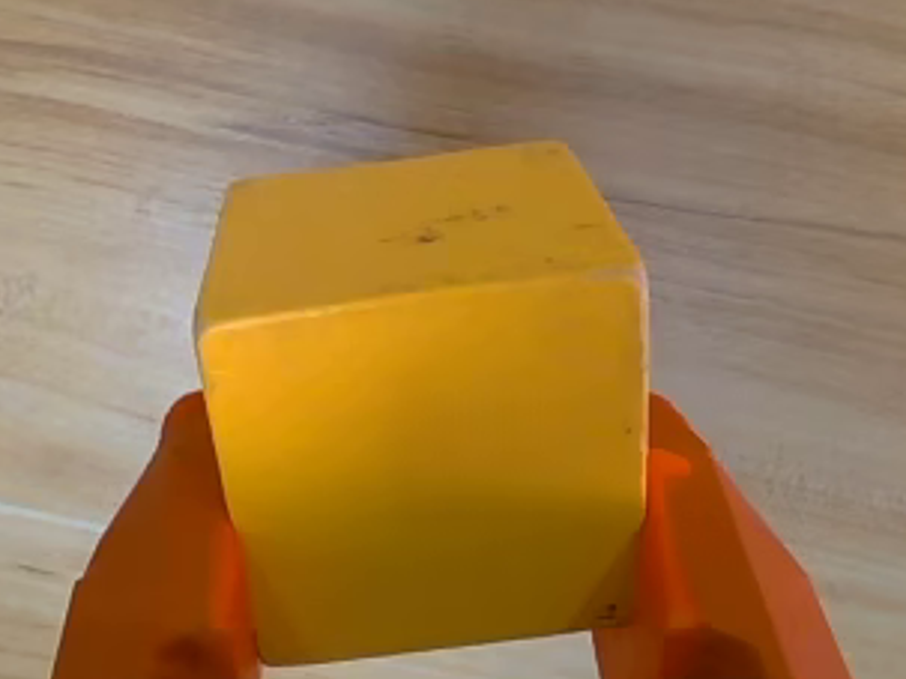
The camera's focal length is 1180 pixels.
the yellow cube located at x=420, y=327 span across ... 4.2 centimetres.
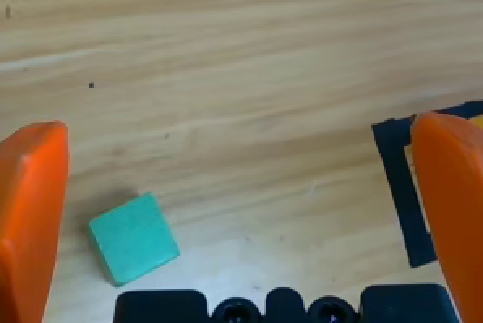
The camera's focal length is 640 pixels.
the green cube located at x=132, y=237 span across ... 4.0 centimetres.
